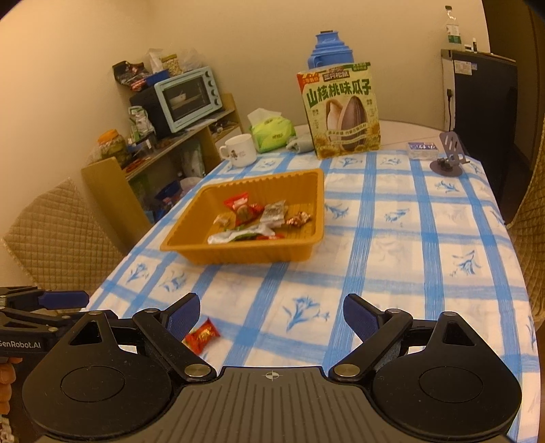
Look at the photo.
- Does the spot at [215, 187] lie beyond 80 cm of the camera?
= no
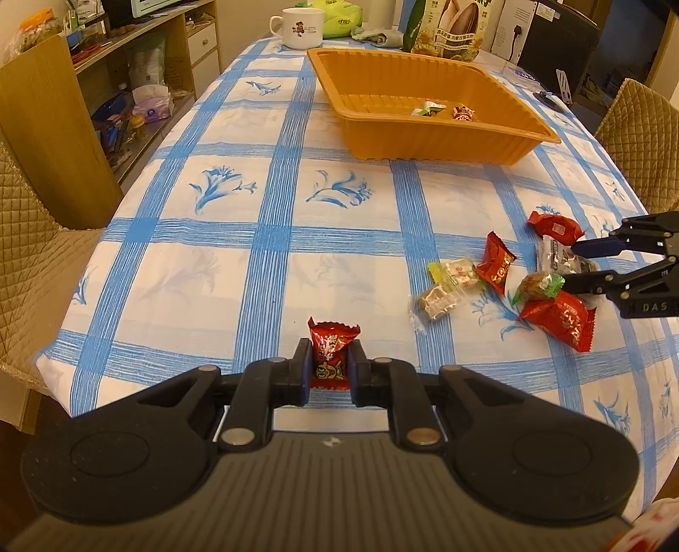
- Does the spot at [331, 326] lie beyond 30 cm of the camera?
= no
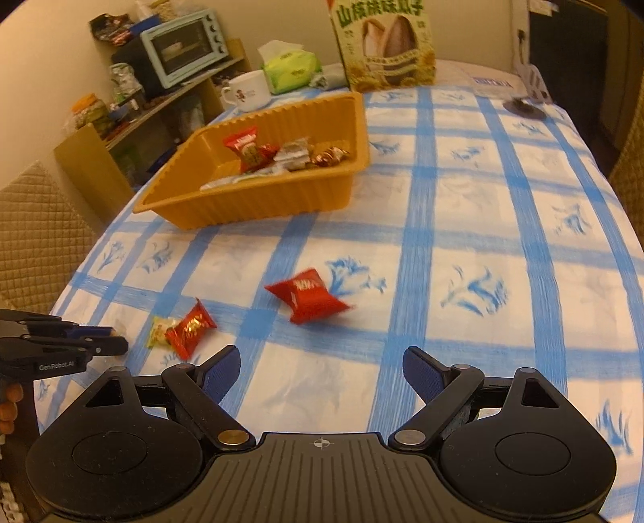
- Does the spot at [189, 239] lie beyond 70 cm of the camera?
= no
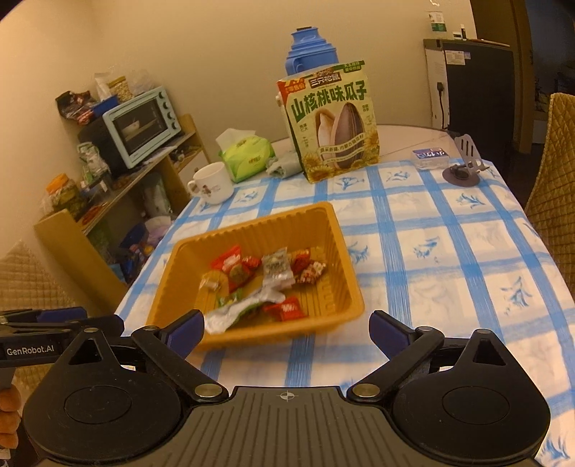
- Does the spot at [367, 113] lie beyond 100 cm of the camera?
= no
